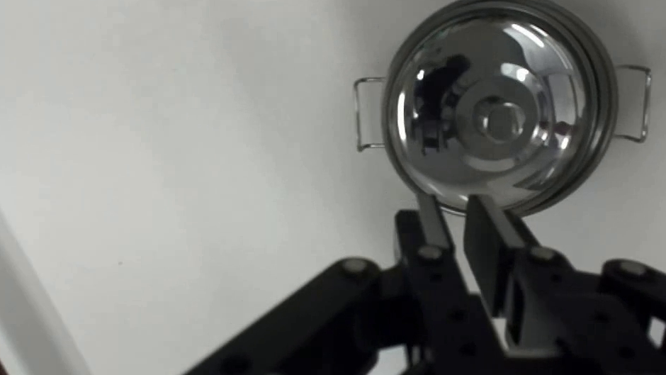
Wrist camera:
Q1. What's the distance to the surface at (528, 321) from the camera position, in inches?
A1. about 4.8 in

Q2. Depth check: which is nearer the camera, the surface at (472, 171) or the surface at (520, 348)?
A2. the surface at (520, 348)

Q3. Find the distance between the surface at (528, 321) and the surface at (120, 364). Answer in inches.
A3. about 11.5 in

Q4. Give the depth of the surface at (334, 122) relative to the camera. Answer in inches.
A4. about 10.5 in

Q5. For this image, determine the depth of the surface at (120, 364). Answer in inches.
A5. about 13.3 in

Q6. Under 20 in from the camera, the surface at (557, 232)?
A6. yes

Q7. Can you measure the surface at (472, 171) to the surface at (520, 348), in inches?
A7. about 4.1 in

